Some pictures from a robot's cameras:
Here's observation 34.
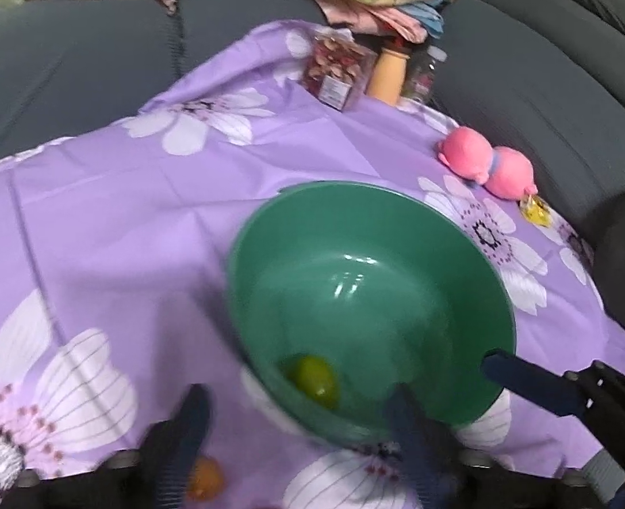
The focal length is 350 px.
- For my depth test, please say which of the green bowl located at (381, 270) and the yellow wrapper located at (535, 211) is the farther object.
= yellow wrapper
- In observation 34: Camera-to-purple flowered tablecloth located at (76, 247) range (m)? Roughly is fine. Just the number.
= 0.27
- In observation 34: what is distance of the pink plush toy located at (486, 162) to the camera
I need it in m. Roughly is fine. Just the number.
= 0.51
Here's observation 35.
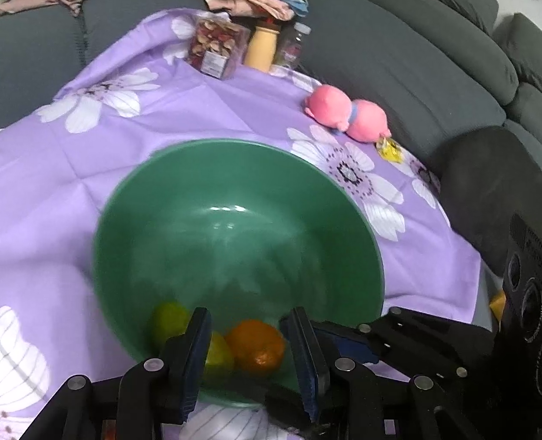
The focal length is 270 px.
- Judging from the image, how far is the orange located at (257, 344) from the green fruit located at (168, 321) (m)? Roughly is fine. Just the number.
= 0.06
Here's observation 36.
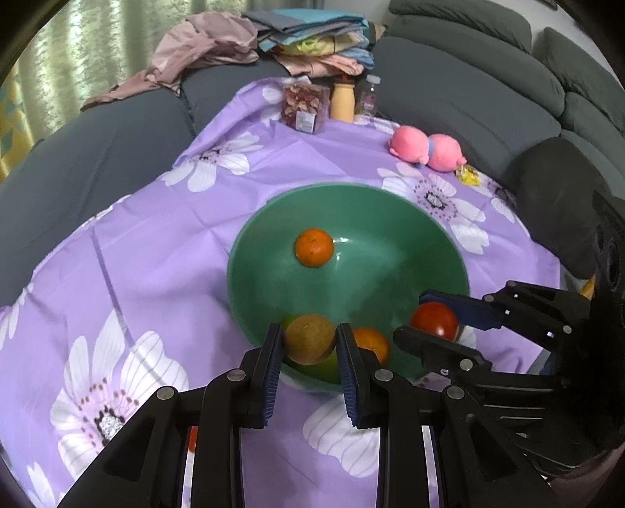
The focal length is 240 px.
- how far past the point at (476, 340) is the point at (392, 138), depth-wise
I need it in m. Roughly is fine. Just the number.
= 0.24
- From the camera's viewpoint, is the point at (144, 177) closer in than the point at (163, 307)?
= nope
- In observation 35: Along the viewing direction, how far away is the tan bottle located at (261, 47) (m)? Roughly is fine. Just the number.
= 0.55
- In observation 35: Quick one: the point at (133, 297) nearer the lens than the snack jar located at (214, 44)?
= yep
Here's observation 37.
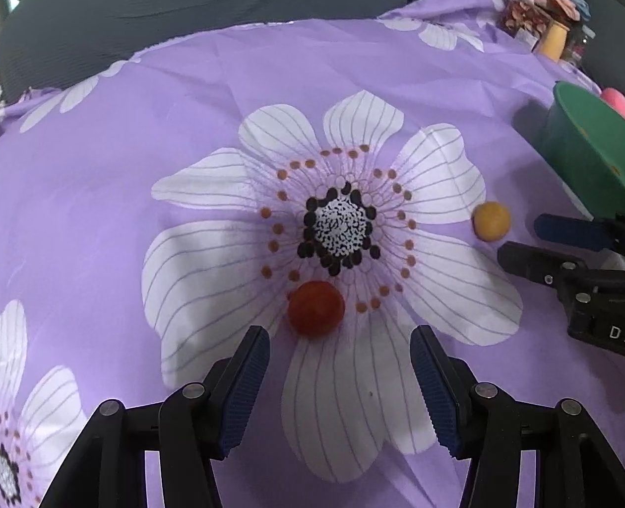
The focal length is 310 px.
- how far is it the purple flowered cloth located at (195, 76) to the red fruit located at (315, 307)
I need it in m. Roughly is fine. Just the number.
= 0.27
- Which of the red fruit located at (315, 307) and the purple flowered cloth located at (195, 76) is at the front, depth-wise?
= red fruit
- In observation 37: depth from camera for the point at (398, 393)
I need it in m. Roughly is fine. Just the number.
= 0.14
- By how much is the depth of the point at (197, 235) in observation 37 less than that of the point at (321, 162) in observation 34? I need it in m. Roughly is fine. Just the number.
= 0.28
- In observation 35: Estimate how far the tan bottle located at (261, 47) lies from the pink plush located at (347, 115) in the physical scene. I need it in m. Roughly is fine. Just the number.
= 0.28
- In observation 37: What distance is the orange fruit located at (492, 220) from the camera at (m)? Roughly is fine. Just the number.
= 0.17
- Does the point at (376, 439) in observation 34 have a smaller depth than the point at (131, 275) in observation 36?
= yep
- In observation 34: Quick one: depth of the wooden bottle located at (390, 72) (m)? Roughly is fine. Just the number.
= 0.63
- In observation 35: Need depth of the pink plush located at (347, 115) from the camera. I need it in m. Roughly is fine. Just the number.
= 0.48
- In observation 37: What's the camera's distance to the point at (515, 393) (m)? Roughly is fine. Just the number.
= 0.13
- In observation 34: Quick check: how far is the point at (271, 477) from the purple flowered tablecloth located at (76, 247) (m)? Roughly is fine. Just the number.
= 0.25
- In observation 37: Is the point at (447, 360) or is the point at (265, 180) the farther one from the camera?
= point at (265, 180)
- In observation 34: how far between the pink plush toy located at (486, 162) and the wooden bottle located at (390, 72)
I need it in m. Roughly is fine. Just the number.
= 0.28
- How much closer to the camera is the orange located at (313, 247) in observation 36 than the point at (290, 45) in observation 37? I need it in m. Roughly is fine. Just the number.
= 0.05
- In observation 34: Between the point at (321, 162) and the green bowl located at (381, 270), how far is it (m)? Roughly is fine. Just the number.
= 0.17
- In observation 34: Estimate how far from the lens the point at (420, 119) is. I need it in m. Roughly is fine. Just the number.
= 0.66
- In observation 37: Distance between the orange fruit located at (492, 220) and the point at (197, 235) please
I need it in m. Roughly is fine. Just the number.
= 0.18
